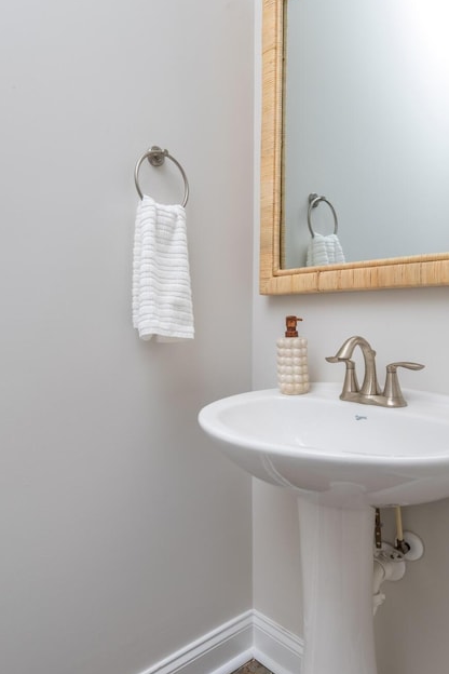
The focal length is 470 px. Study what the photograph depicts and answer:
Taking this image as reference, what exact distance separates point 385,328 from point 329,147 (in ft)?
1.58

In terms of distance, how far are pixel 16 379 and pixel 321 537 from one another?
0.66 m

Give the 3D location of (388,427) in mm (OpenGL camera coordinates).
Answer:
(317, -174, -942)

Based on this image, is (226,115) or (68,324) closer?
(68,324)

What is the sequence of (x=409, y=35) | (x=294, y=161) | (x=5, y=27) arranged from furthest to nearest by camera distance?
(x=294, y=161) → (x=409, y=35) → (x=5, y=27)

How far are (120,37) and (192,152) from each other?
1.00 feet

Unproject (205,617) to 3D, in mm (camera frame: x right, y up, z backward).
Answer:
(-54, -755, -1303)

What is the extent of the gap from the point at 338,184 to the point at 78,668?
127 cm

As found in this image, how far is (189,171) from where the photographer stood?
3.95 ft

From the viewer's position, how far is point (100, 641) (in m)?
1.08

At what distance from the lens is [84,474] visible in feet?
3.42

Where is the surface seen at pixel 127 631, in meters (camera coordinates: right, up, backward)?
(-0.23, -0.69, -1.13)

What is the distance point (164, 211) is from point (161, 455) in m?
0.60

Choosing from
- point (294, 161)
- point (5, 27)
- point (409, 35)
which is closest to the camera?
point (5, 27)

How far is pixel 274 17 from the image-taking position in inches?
49.5

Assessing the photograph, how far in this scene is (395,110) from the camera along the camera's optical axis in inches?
42.3

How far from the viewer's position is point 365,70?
1.12 metres

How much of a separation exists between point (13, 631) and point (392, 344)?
0.99m

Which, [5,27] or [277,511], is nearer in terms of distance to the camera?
[5,27]

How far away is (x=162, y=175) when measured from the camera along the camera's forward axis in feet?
3.78

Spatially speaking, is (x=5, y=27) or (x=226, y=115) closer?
(x=5, y=27)

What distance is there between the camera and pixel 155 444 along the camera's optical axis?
1176 millimetres

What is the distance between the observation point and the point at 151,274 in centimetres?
104
